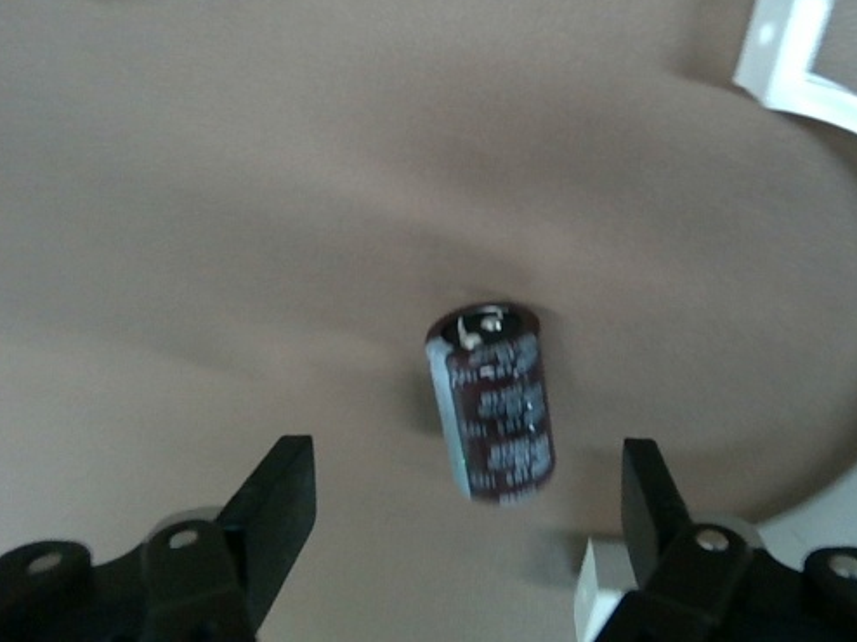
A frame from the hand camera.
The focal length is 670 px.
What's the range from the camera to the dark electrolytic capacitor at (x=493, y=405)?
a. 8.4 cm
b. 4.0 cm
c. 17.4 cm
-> c. 17.4 cm
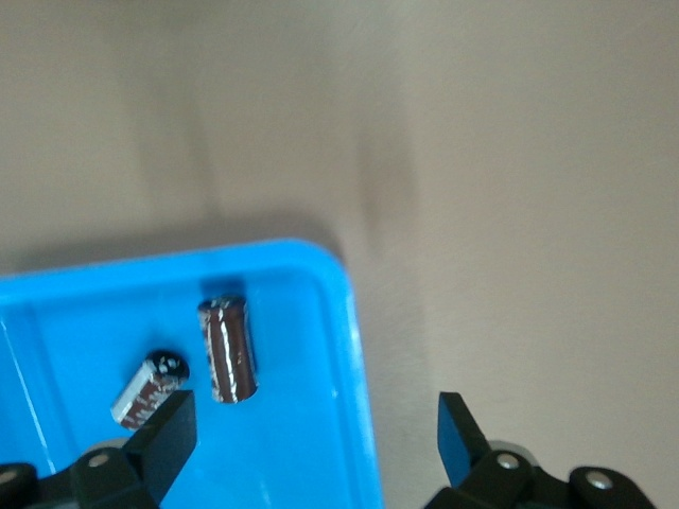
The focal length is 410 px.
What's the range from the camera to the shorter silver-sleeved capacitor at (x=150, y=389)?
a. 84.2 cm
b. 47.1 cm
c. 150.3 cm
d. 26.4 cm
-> d. 26.4 cm
